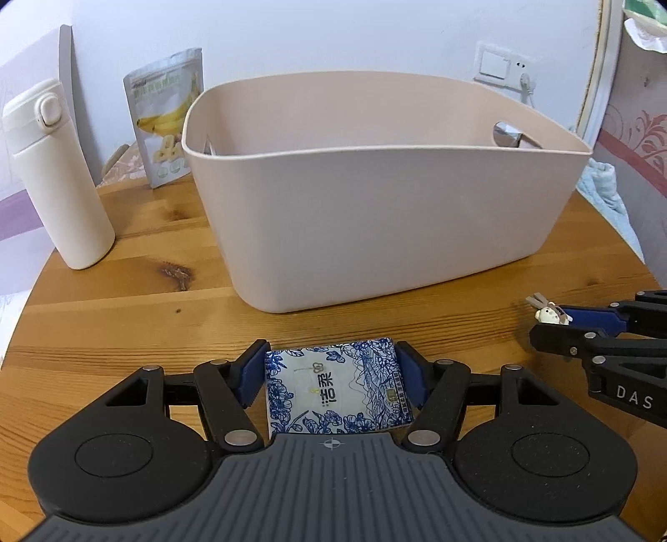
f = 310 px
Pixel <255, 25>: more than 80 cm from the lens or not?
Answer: Nope.
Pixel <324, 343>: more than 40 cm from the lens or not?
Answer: Nope.
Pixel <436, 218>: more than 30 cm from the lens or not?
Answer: Nope.
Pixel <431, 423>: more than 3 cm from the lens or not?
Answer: Yep.
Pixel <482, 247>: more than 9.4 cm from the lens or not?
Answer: Yep.
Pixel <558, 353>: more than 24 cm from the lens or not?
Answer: Nope.
